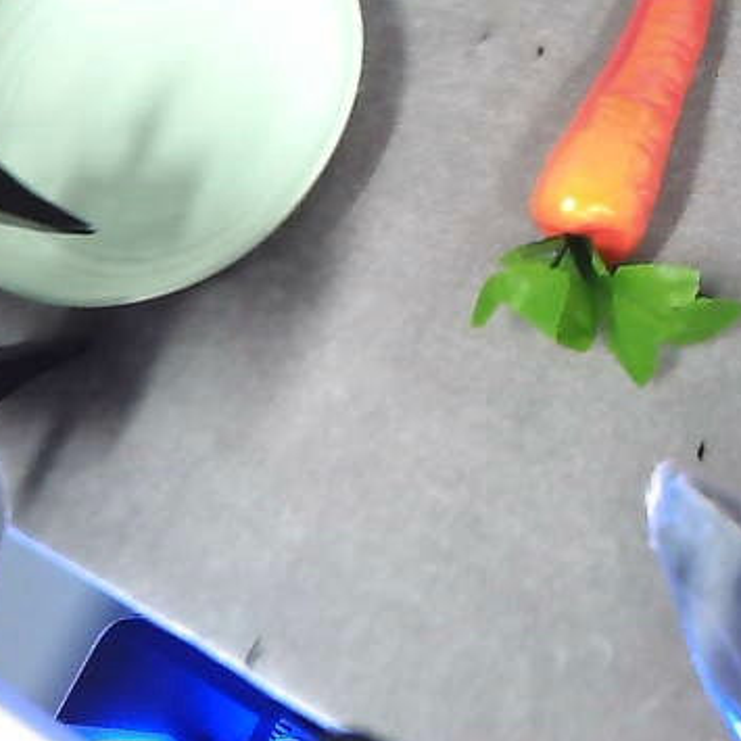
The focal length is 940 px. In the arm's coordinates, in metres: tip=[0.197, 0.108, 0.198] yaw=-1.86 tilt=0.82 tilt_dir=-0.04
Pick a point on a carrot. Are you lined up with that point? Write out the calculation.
Carrot: pixel (600, 180)
Spot straight below the gripper: (480, 623)
Gap right in the image ~ 0.050 m
Gap up in the image ~ 0.134 m
Image right, in the arm's axes = (cos(yaw), sin(yaw)) = (cos(-1.86), sin(-1.86)) = (-0.285, -0.958)
Image up, in the arm's axes = (-sin(yaw), cos(yaw)) = (0.958, -0.285)
Move = gap right * image right + gap up * image up = 0.050 * (-0.285, -0.958) + 0.134 * (0.958, -0.285) = (0.114, -0.086) m
Goal = tip + move = (0.197, 0.108) + (0.114, -0.086) = (0.311, 0.022) m
Distance to move = sqrt(0.114**2 + (-0.086)**2) = 0.143 m
Lined up (within 0.02 m)? 0.143 >= 0.02, so no
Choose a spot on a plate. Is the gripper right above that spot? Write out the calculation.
Plate: pixel (155, 69)
Spot straight below the gripper: (480, 623)
Gap right in the image ~ -0.131 m
Gap up in the image ~ 0.238 m
Image right, in the arm's axes = (cos(yaw), sin(yaw)) = (cos(-1.86), sin(-1.86)) = (-0.285, -0.958)
Image up, in the arm's axes = (-sin(yaw), cos(yaw)) = (0.958, -0.285)
Move = gap right * image right + gap up * image up = -0.131 * (-0.285, -0.958) + 0.238 * (0.958, -0.285) = (0.265, 0.058) m
Goal = tip + move = (0.197, 0.108) + (0.265, 0.058) = (0.462, 0.166) m
Distance to move = sqrt(0.265**2 + 0.058**2) = 0.271 m
Lined up (within 0.02 m)? 0.271 >= 0.02, so no
